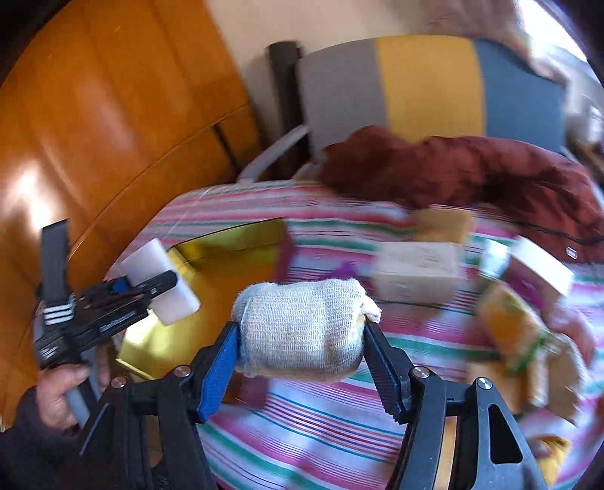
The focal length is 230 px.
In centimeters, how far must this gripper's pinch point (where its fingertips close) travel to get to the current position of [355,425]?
14.1

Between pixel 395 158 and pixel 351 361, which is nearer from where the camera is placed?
pixel 351 361

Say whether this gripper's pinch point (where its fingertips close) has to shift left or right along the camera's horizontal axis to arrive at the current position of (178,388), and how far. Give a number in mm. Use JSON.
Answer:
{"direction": "left", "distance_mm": 41}

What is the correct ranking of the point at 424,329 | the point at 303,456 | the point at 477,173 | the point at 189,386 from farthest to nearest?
1. the point at 477,173
2. the point at 424,329
3. the point at 303,456
4. the point at 189,386

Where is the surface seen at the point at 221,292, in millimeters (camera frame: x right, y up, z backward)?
(-129, -45, -361)

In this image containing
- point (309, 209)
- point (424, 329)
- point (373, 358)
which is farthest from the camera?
point (309, 209)

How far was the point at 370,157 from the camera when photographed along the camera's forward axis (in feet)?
1.10

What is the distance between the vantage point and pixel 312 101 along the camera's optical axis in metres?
0.83

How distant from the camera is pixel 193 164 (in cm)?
100.1

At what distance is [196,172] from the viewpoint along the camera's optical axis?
1.03 m

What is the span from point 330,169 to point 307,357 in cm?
40.5

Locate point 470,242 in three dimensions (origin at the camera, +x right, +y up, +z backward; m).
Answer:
(0.248, 0.033, -0.273)

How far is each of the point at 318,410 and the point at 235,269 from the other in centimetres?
26.4

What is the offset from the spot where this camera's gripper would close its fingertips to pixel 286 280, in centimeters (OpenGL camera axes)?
(-2.2, 1.3, -20.4)

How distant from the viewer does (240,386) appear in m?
0.20

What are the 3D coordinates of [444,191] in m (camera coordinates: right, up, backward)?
(0.225, 0.114, -0.301)

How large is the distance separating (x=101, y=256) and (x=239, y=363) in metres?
0.99

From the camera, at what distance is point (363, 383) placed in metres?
0.21

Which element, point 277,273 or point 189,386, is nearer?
point 189,386

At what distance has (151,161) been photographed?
80.9 centimetres

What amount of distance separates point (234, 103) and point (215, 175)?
0.47m

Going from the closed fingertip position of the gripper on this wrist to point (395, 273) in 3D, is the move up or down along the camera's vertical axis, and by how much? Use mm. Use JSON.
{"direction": "up", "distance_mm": 28}

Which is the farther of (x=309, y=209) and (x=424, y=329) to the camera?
(x=309, y=209)

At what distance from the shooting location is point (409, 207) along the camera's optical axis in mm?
355

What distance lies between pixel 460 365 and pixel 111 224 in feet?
3.69

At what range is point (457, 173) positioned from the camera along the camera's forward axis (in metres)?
0.27

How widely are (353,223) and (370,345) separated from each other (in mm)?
295
